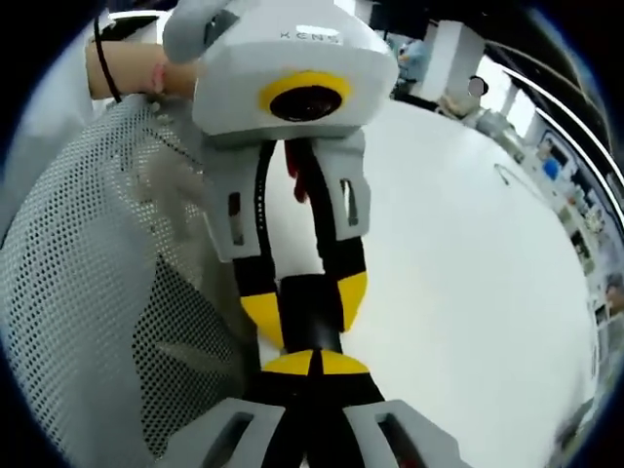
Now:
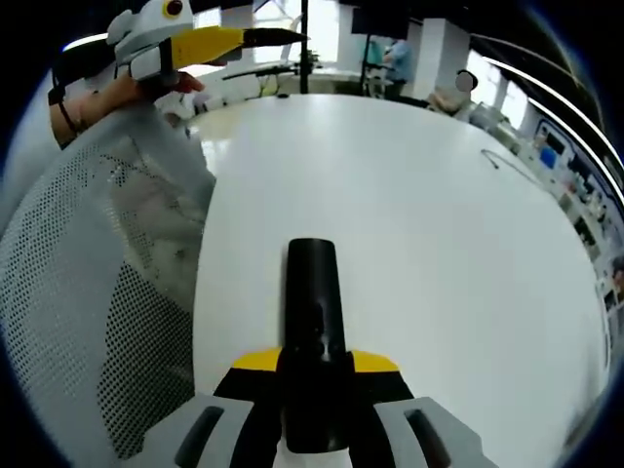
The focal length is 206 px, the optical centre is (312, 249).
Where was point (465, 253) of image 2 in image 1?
[479, 271]
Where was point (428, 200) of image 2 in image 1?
[449, 217]
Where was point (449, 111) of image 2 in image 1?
[459, 115]
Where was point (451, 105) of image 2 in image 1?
[461, 110]
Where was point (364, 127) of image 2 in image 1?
[385, 132]
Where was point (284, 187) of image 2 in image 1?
hidden
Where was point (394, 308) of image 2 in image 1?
[424, 321]
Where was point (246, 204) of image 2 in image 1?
[281, 210]
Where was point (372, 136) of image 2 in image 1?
[395, 144]
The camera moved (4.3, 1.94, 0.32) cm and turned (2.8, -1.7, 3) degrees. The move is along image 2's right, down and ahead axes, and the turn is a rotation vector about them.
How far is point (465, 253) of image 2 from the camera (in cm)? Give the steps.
Same point in image 1: (479, 271)
Lens distortion: too large to triangulate
Depth ≈ 17.7 cm
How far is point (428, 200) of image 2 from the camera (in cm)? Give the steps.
Same point in image 1: (449, 217)
Lens distortion: too large to triangulate
Depth ≈ 22.5 cm
